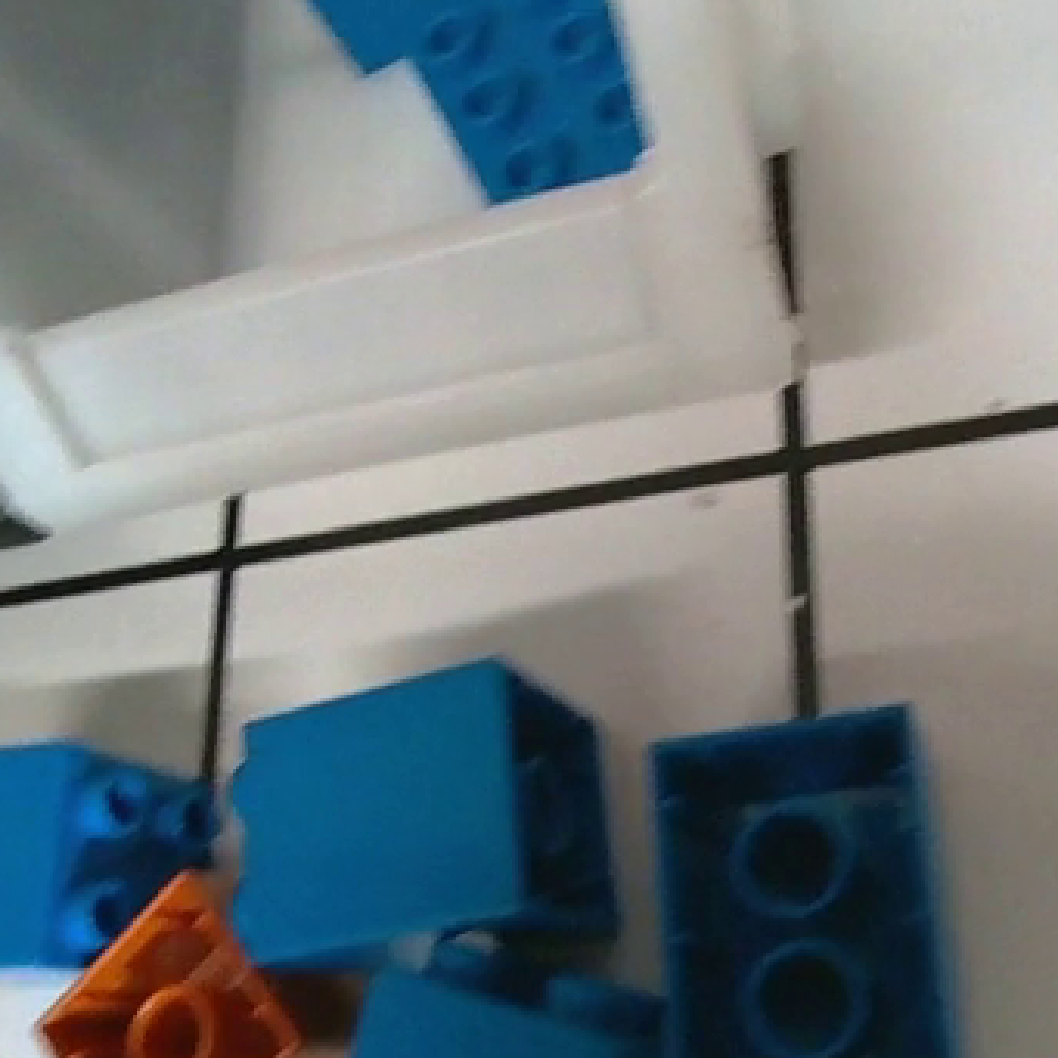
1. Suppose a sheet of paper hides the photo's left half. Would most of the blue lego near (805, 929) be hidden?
no
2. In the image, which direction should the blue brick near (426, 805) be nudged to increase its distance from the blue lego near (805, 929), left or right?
left
